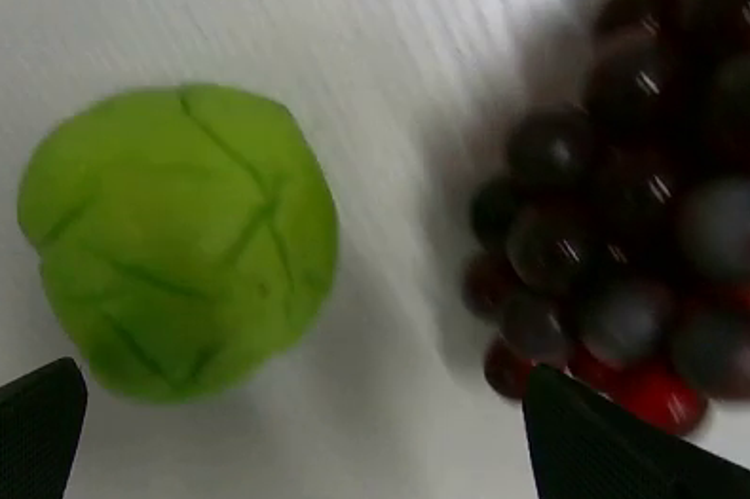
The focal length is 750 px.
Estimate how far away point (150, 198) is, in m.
0.14
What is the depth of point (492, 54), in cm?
18.7
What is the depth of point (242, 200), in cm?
13.8
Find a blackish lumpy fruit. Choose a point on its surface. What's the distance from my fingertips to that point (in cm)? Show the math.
Where the fingertips would meet: pixel (301, 377), depth ≈ 14.9 cm
Blackish lumpy fruit: pixel (735, 353), depth ≈ 13.5 cm
Ahead = object depth - fingertip depth = 13.5 - 14.9 = -1.4 cm
Right of the fingertips ≈ 8.0 cm
Down from the fingertips ≈ -0.6 cm
Total distance = √(ahead² + right² + down²) = √((-1.4)² + 8.0² + (-0.6)²) = 8.1 cm
